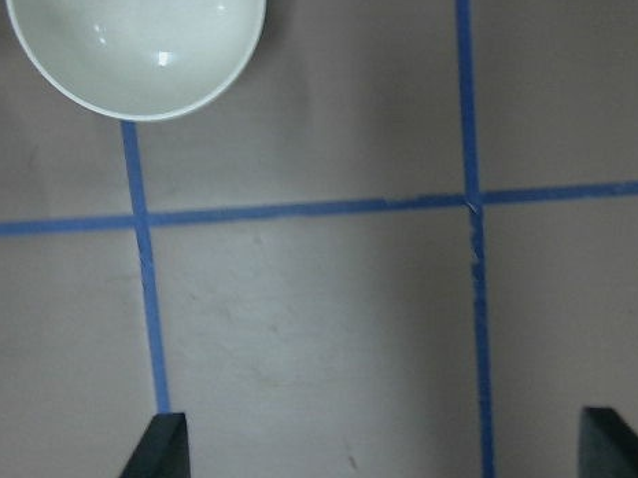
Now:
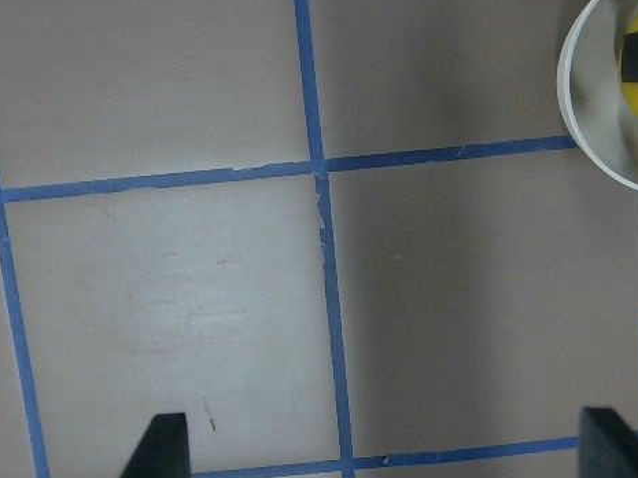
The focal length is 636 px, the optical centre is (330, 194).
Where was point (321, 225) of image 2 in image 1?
[474, 260]
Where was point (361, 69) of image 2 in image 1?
[525, 101]
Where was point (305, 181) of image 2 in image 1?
[459, 214]
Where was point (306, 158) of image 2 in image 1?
[461, 190]
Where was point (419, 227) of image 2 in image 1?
[575, 264]
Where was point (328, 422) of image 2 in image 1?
[470, 464]
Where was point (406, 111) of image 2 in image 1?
[569, 145]
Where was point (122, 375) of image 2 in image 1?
[260, 409]
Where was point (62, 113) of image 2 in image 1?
[216, 138]
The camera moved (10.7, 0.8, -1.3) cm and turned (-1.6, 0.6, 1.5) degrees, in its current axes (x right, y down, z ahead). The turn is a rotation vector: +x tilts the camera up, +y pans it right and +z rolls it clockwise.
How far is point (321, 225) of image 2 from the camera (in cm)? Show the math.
Same point in image 1: (474, 260)
Lens distortion: small
Corrected for the turn = (474, 260) rotated by (1.6, -0.6, -1.5) degrees = (468, 238)
Shift in x = 468 - 321 = 147 px
Pixels from centre = 468 - 330 = 138 px
Depth = (focal length * move right - pixels from centre * move ahead) / shift = (636 * 10.7 - 138 * (-1.3)) / 147 = (6805.2 - (-179.4)) / 147 = 6984.6 / 147 = 47.5 cm
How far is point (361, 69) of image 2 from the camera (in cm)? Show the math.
Same point in image 1: (525, 101)
Lens distortion: small
Corrected for the turn = (525, 101) rotated by (1.6, -0.6, -1.5) degrees = (516, 78)
Shift in x = 516 - 361 = 155 px
Pixels from centre = 516 - 330 = 186 px
Depth = (focal length * move right - pixels from centre * move ahead) / shift = (636 * 10.7 - 186 * (-1.3)) / 155 = (6805.2 - (-241.8)) / 155 = 7047 / 155 = 45.5 cm
